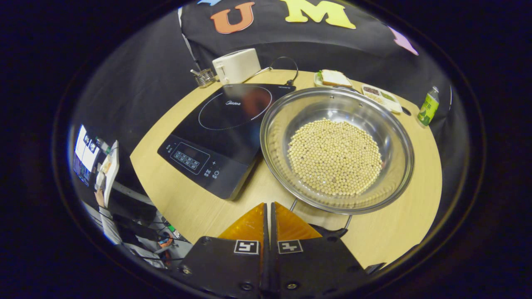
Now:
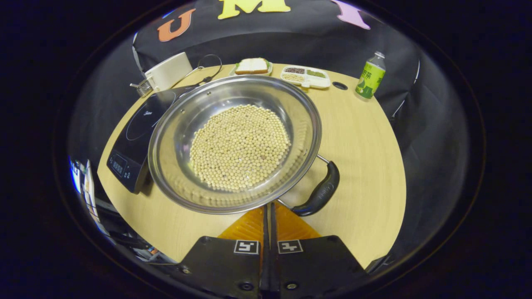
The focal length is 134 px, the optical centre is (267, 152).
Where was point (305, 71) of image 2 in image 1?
[379, 93]
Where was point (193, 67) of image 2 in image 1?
[261, 66]
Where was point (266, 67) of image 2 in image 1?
[349, 83]
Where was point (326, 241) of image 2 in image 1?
on the gripper
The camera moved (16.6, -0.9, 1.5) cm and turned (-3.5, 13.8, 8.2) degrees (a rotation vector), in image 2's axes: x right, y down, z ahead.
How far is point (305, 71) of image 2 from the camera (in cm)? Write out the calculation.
In image 1: (379, 93)
Lens distortion: too large to triangulate
Estimated depth ~ 38.0 cm
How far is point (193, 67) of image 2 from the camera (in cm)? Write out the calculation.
In image 1: (261, 66)
Lens distortion: too large to triangulate
Estimated depth ~ 49.4 cm
